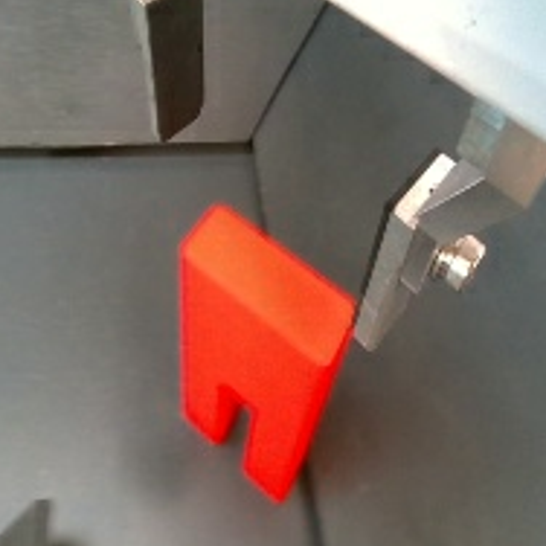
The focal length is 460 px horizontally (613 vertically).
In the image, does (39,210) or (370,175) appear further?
(39,210)

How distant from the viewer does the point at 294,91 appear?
333 millimetres

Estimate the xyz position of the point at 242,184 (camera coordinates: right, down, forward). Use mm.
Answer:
(-23, -49, 336)

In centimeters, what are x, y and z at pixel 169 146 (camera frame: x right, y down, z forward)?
(-7.9, -7.2, 34.4)

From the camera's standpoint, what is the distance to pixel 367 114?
0.926 feet

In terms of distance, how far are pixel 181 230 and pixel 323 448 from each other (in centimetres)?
14.6

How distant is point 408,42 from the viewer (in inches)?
3.04

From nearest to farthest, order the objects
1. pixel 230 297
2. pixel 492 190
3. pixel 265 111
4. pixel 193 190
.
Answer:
pixel 492 190 < pixel 230 297 < pixel 193 190 < pixel 265 111

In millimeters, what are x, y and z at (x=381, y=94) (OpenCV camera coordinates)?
(64, -80, 280)

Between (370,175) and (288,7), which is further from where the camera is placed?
(288,7)

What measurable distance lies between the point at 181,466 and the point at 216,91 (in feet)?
0.674

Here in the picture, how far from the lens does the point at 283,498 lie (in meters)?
0.223

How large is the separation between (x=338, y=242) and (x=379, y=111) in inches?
2.57

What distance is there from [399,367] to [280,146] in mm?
156

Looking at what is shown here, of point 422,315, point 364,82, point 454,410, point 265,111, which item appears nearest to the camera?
point 454,410

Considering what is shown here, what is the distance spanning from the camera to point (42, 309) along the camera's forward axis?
259mm

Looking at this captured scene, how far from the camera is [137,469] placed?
0.223 m

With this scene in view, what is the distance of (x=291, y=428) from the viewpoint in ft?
0.591

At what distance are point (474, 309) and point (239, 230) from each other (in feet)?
0.355

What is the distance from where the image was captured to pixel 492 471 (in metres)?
0.180

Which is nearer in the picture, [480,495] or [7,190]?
[480,495]

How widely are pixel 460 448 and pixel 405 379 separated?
0.033 meters

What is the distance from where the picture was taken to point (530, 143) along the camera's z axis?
9.2cm
